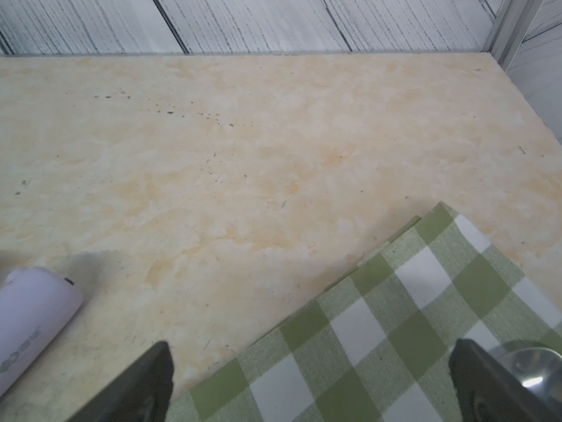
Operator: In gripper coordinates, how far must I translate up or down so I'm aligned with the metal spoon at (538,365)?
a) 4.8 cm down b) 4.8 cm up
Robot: a) 4.8 cm down
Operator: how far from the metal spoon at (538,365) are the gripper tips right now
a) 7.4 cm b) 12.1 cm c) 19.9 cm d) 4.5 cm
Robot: b) 12.1 cm
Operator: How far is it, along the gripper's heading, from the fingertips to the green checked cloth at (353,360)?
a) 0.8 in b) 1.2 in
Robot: b) 1.2 in
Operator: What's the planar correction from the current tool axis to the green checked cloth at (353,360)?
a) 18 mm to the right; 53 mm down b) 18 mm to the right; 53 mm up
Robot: a) 18 mm to the right; 53 mm down
